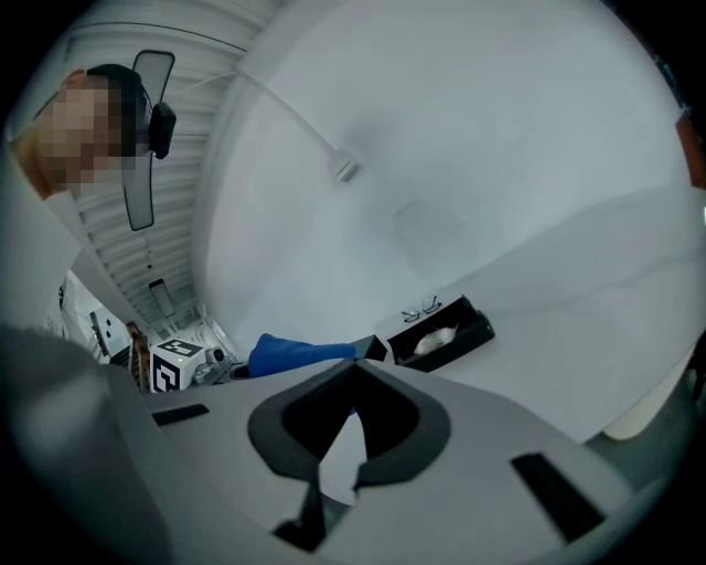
Is the spot at pixel column 269, row 320 less than 0.6 m out from the lens? Nope
Need depth of the spot at pixel column 221, row 166 from the camera. Roughly 0.839 m.
What's the 3D distance the spot at pixel column 458, row 169 to the spot at pixel column 252, row 244? I get 1.122 m.
Range to the spot at pixel column 421, row 272? About 0.577 m from the camera.
Do you think the spot at pixel column 353, row 128 or the spot at pixel column 252, row 244 is closer to the camera? The spot at pixel column 353, row 128 sits closer.
Which of these two is further from the camera: the spot at pixel column 458, row 169, the spot at pixel column 237, row 297? That's the spot at pixel column 237, row 297.
